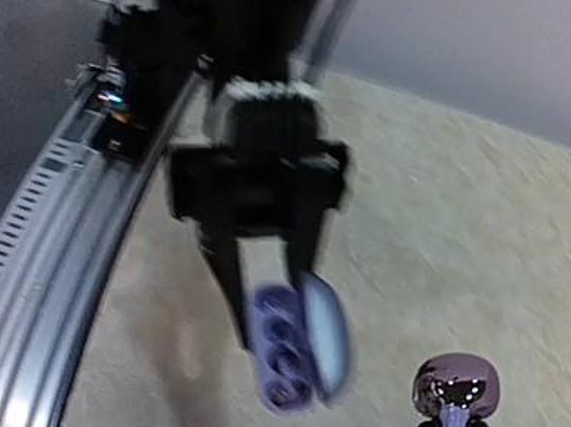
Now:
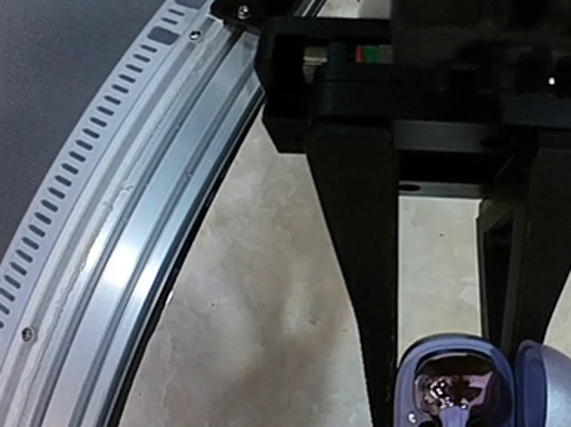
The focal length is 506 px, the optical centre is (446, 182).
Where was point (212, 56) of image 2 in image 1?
[94, 180]
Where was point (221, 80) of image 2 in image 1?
[104, 197]
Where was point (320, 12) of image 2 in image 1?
[172, 139]
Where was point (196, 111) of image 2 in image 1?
[86, 223]
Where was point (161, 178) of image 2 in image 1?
[65, 275]
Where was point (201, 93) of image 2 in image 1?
[88, 209]
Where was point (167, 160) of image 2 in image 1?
[68, 261]
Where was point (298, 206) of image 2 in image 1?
[170, 288]
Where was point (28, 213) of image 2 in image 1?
out of view
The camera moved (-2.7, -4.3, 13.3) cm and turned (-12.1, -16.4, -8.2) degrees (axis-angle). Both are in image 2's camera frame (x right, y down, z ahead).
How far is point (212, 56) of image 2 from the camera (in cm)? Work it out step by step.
In image 1: (94, 180)
Lens distortion: too large to triangulate
Depth by eye ≈ 38.2 cm
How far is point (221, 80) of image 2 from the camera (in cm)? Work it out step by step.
In image 1: (104, 197)
Lens distortion: too large to triangulate
Depth by eye ≈ 37.6 cm
